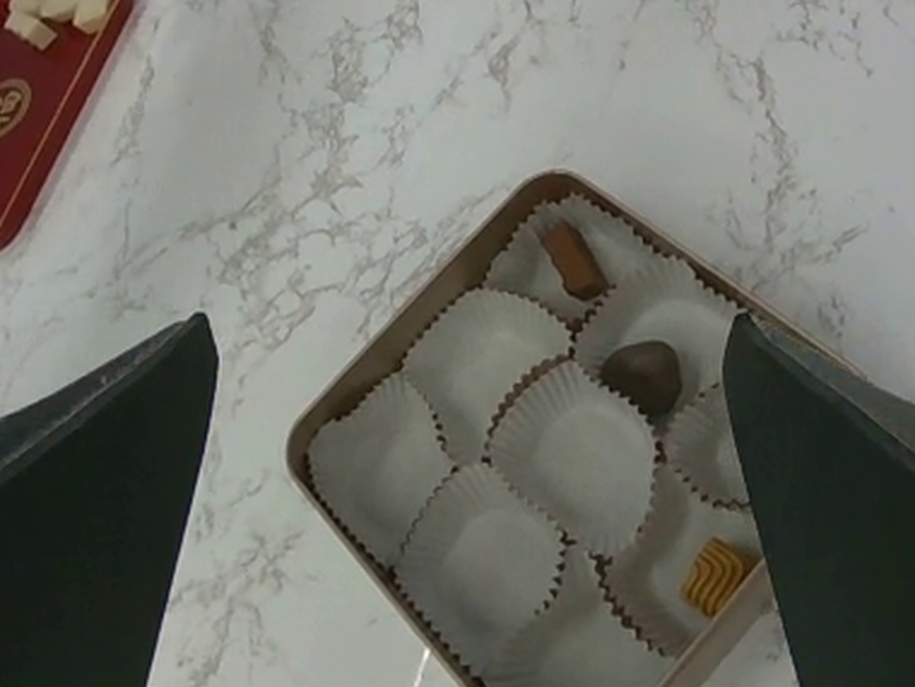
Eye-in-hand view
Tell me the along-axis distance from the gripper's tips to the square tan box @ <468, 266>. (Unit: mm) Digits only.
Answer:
186
